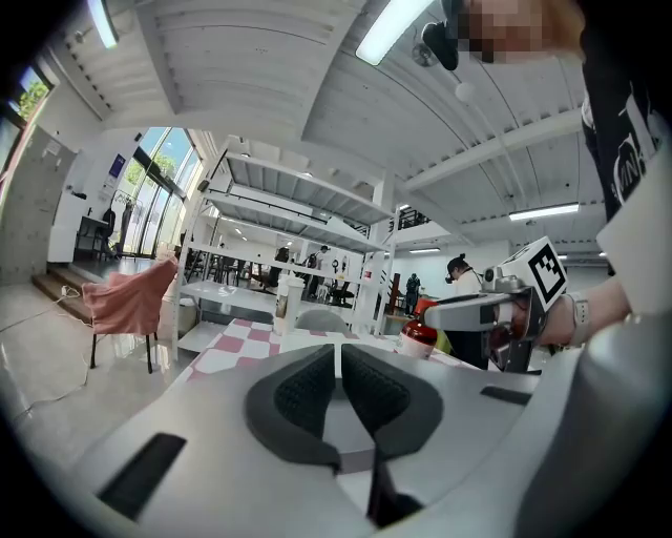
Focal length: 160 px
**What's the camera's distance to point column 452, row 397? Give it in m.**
about 0.04 m

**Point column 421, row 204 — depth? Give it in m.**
about 2.74 m

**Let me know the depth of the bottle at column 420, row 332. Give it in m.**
about 0.17 m

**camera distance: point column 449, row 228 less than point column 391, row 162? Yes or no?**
no

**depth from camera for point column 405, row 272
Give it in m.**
about 5.94 m

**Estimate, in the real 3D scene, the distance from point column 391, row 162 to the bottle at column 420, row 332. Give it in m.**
about 2.74 m

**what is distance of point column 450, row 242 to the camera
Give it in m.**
about 4.52 m

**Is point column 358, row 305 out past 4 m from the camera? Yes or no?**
no

